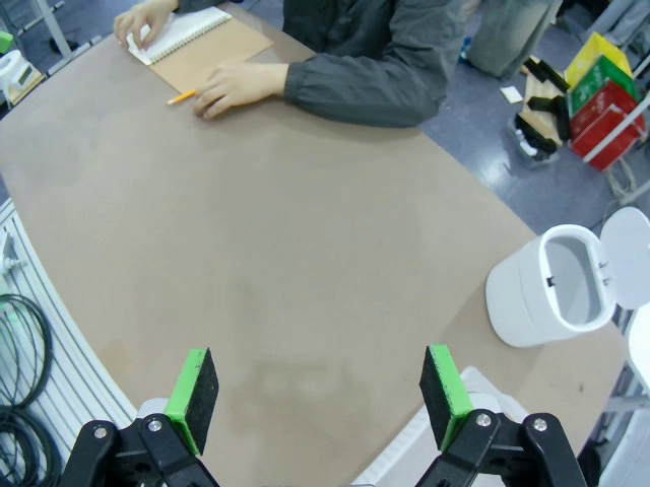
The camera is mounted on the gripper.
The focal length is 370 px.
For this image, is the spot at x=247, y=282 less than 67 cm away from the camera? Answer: Yes.
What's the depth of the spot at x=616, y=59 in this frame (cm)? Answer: Somewhere near 151.2 cm.
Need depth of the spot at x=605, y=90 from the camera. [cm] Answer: Depth: 143.2 cm.
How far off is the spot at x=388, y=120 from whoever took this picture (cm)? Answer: About 54.9 cm from the camera.
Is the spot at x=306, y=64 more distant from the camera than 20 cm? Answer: Yes.
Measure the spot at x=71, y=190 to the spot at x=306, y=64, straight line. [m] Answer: Best guess: 0.420 m.
